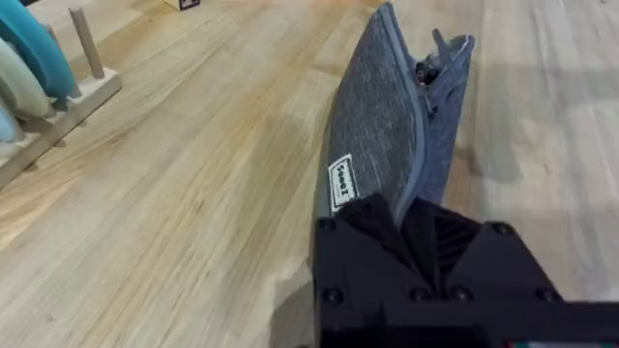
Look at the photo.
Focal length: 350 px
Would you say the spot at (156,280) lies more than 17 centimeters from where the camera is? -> yes
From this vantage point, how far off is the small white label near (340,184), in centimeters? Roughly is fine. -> It's about 23 centimeters away.
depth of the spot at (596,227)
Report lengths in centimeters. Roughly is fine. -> It's roughly 31 centimeters from the lens.
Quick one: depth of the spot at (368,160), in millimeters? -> 227 millimeters from the camera.
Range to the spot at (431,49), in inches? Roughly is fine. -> Estimated at 17 inches.
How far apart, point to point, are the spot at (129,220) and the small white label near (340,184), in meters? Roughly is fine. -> My estimate is 0.14 meters.
